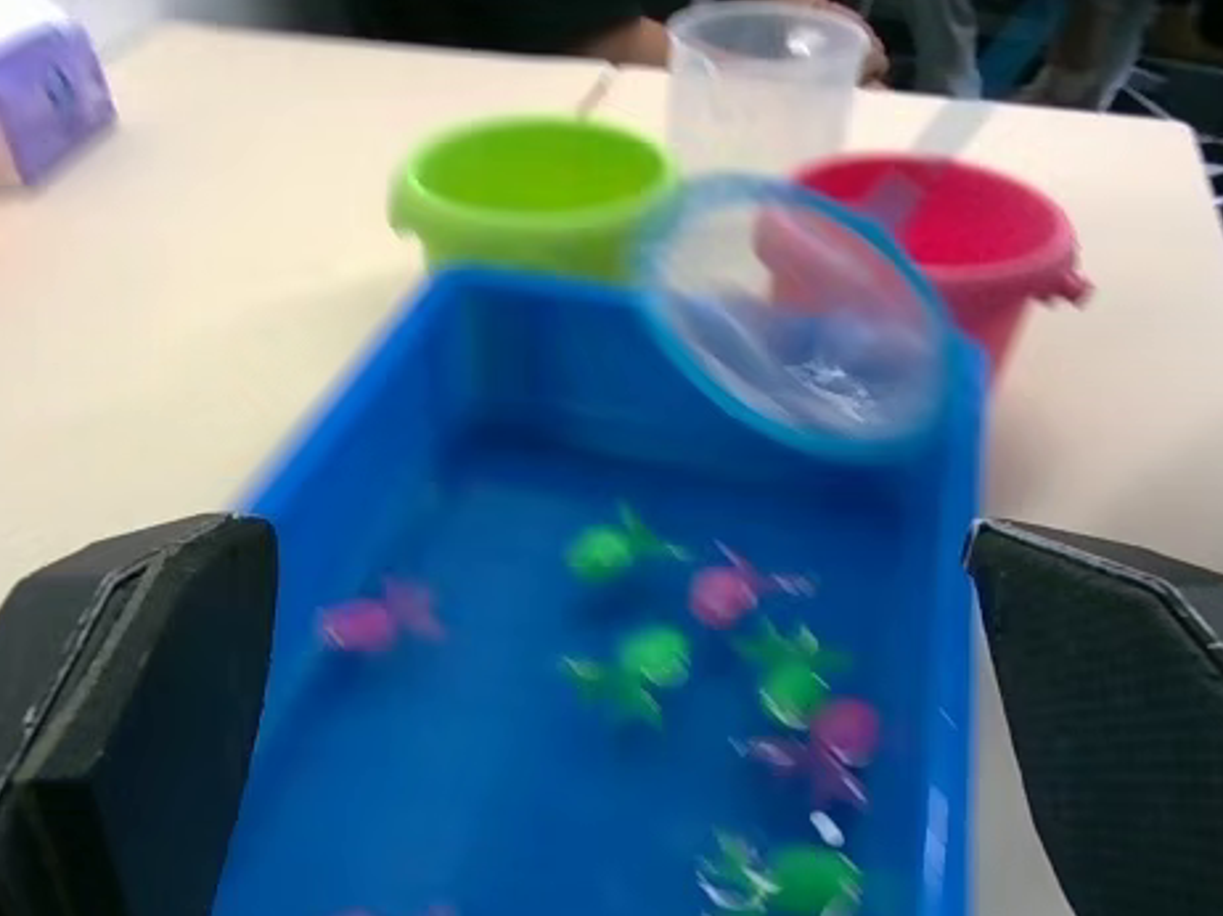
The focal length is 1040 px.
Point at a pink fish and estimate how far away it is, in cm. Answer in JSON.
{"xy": [363, 623], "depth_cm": 32.5}
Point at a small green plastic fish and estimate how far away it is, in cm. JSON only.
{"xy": [652, 660], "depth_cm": 30.5}
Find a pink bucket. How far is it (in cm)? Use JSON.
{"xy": [959, 223], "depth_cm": 40.1}
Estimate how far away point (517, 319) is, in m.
0.359
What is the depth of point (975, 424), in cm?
28.0
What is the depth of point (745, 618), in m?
0.322
